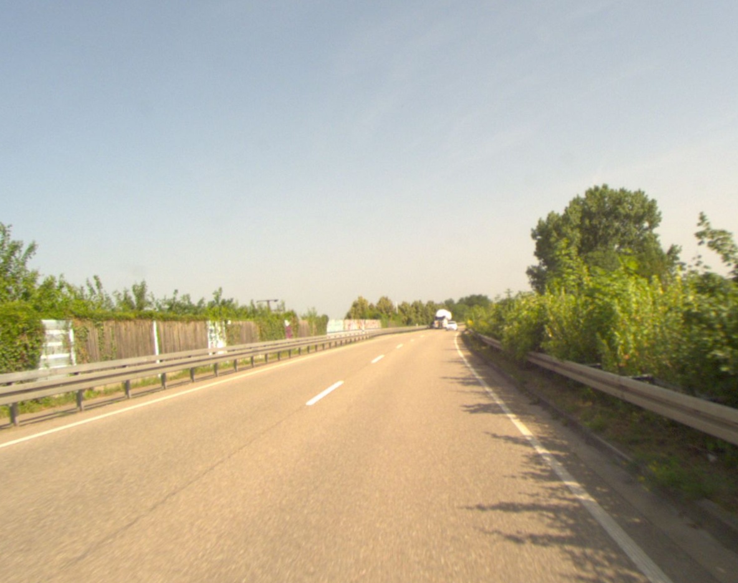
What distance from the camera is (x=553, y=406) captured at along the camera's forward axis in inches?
358

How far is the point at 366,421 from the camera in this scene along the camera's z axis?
9525mm

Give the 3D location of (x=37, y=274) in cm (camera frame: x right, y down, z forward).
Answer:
(-924, -44, 1701)

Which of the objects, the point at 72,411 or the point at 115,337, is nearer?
the point at 72,411

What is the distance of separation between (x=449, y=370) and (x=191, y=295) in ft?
51.2

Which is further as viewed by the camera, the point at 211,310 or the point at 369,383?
the point at 211,310

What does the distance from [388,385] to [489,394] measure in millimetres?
3350

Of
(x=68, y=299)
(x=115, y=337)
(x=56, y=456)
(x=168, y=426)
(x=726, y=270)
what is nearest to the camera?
(x=726, y=270)

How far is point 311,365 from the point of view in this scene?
2279 centimetres

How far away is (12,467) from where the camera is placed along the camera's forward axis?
7536 mm

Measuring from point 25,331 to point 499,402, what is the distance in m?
11.7

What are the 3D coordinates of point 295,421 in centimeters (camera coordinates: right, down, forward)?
(-121, 226, 982)

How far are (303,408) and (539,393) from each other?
183 inches

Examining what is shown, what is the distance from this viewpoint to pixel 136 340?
2073 centimetres

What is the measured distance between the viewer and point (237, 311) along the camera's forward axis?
1324 inches

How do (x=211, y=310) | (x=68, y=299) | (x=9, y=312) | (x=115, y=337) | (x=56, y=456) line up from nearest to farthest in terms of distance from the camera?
(x=56, y=456) → (x=9, y=312) → (x=68, y=299) → (x=115, y=337) → (x=211, y=310)

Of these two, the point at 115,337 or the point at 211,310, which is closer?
the point at 115,337

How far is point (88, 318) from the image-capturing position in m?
18.1

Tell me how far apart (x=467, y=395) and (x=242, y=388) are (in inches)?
257

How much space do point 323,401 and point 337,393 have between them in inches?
49.4

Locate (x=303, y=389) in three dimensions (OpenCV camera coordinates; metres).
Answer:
(-1.61, 2.55, 14.76)

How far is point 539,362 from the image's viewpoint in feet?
39.4

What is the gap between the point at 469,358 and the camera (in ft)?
76.5
